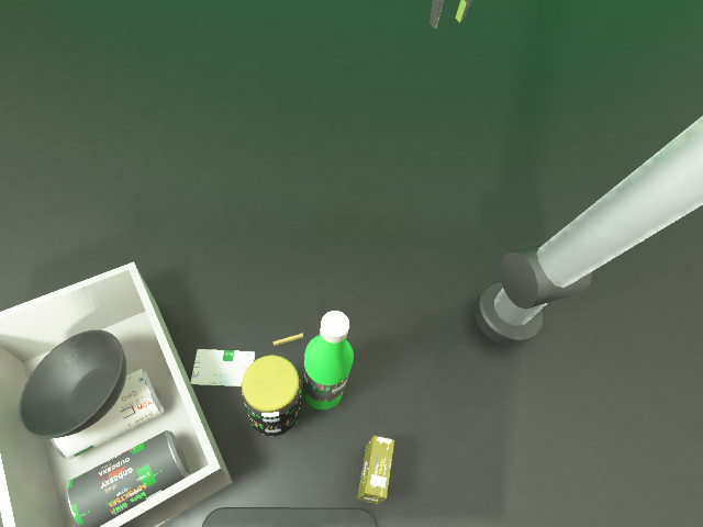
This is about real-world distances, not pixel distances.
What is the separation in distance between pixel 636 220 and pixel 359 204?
500 millimetres

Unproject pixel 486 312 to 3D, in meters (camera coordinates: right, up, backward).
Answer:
(0.219, -0.079, -0.731)

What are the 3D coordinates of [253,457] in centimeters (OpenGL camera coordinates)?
(-13.3, -26.3, -61.0)

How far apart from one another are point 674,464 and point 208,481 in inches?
26.11

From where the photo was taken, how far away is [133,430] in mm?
608

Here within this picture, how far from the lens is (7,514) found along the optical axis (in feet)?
1.47

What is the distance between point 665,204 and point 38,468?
75.1 centimetres

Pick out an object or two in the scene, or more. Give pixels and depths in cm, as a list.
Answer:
- bottle (327, 362): 52.0 cm
- box (376, 470): 54.8 cm
- can (125, 481): 51.9 cm
- jar (271, 394): 52.5 cm

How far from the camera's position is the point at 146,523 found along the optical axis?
1.665 ft

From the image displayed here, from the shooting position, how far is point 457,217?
879 mm

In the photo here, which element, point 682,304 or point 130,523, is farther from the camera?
point 682,304

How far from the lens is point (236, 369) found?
26.40 inches

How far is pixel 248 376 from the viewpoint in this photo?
1.751 ft

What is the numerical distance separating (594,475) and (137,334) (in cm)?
70.2

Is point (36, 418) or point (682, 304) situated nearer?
point (36, 418)

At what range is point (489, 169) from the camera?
0.96 m

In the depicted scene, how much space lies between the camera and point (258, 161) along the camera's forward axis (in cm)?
90.1
